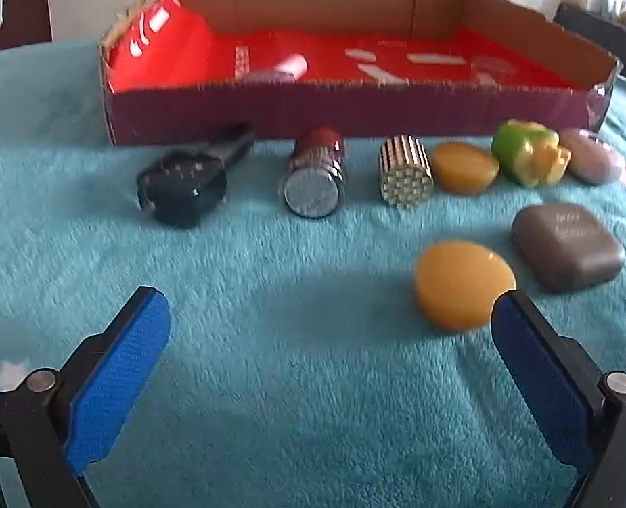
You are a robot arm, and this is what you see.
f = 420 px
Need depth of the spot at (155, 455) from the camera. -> Approximately 10.2 cm
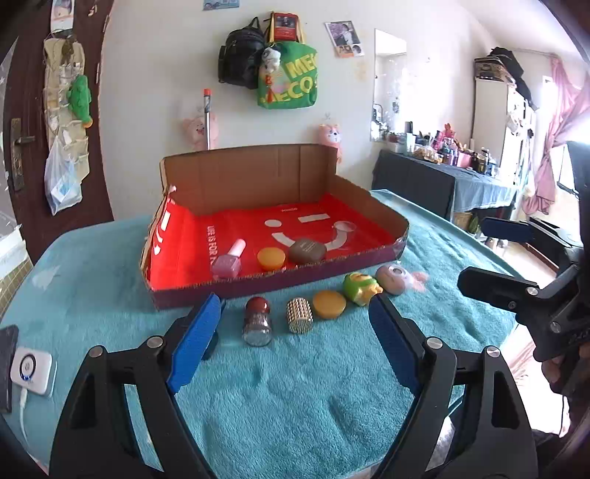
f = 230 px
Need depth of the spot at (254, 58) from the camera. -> Approximately 82.6 cm
